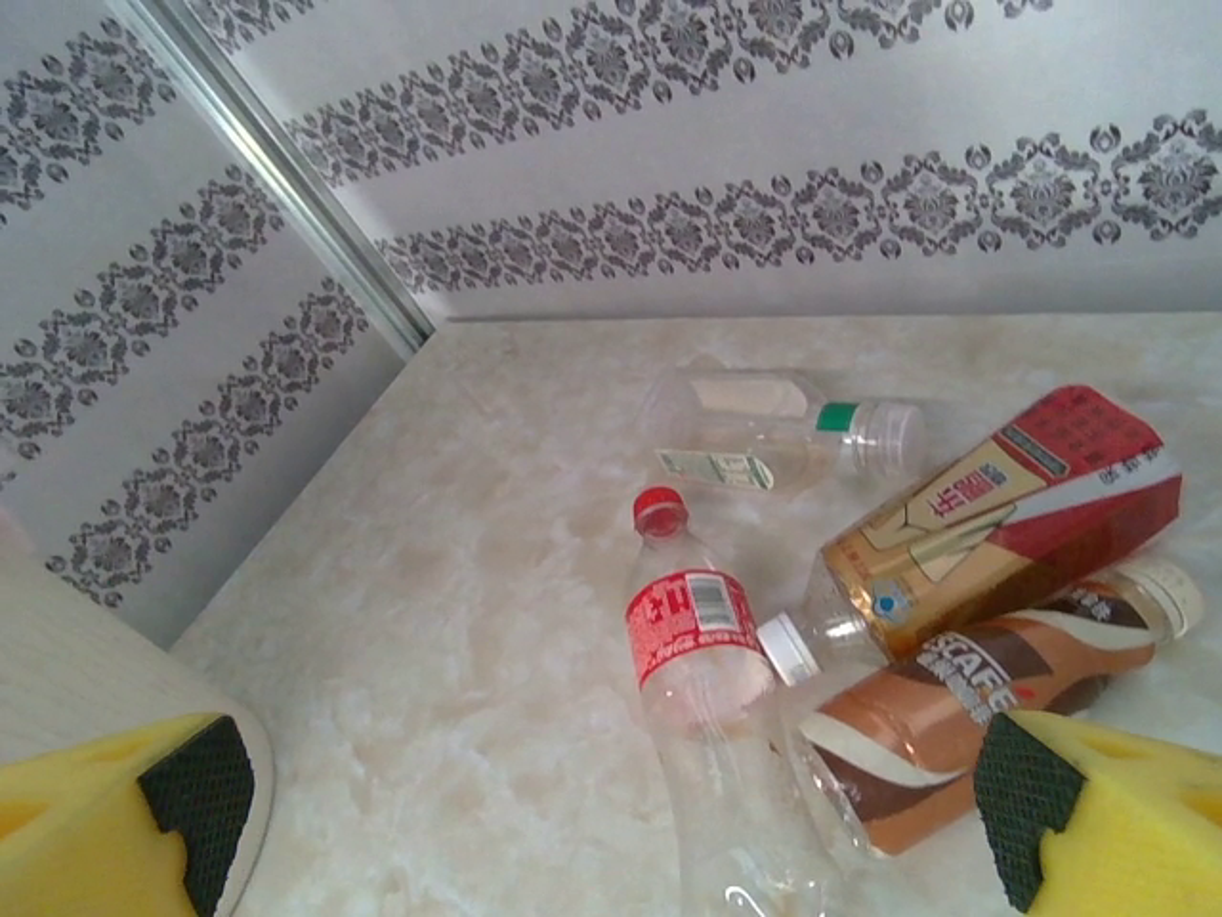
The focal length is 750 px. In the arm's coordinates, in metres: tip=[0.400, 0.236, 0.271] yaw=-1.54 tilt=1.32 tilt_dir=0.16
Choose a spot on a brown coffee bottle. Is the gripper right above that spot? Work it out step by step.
Brown coffee bottle: pixel (976, 698)
Spot straight below the gripper: below the image
Gap right in the image: about 0.050 m
Gap up in the image: about 0.099 m
Image right, in the arm's axes = (cos(yaw), sin(yaw)) = (cos(-1.54), sin(-1.54)) = (0.031, -1.000)
Image up, in the arm's axes = (-sin(yaw), cos(yaw)) = (1.000, 0.031)
Move = gap right * image right + gap up * image up = 0.050 * (0.031, -1.000) + 0.099 * (1.000, 0.031) = (0.101, -0.047) m
Goal = tip + move = (0.400, 0.236) + (0.101, -0.047) = (0.501, 0.189) m
Distance to move = sqrt(0.101^2 + (-0.047)^2) = 0.111 m
Lined up (within 0.02 m)? 0.111 >= 0.02, so no
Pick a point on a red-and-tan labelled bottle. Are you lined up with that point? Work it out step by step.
Red-and-tan labelled bottle: pixel (1003, 509)
Spot straight below the gripper: below the image
Gap right in the image: about 0.087 m
Gap up in the image: about 0.168 m
Image right, in the arm's axes = (cos(yaw), sin(yaw)) = (cos(-1.54), sin(-1.54)) = (0.031, -1.000)
Image up, in the arm's axes = (-sin(yaw), cos(yaw)) = (1.000, 0.031)
Move = gap right * image right + gap up * image up = 0.087 * (0.031, -1.000) + 0.168 * (1.000, 0.031) = (0.171, -0.082) m
Goal = tip + move = (0.400, 0.236) + (0.171, -0.082) = (0.571, 0.154) m
Distance to move = sqrt(0.171^2 + (-0.082)^2) = 0.190 m
Lined up (within 0.02 m)? 0.190 >= 0.02, so no
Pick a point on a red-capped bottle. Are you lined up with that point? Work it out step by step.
Red-capped bottle: pixel (684, 640)
Spot straight below the gripper: below the image
Gap right in the image: about -0.057 m
Gap up in the image: about 0.152 m
Image right, in the arm's axes = (cos(yaw), sin(yaw)) = (cos(-1.54), sin(-1.54)) = (0.031, -1.000)
Image up, in the arm's axes = (-sin(yaw), cos(yaw)) = (1.000, 0.031)
Move = gap right * image right + gap up * image up = -0.057 * (0.031, -1.000) + 0.152 * (1.000, 0.031) = (0.150, 0.062) m
Goal = tip + move = (0.400, 0.236) + (0.150, 0.062) = (0.550, 0.298) m
Distance to move = sqrt(0.150^2 + 0.062^2) = 0.162 m
Lined up (within 0.02 m)? 0.162 >= 0.02, so no
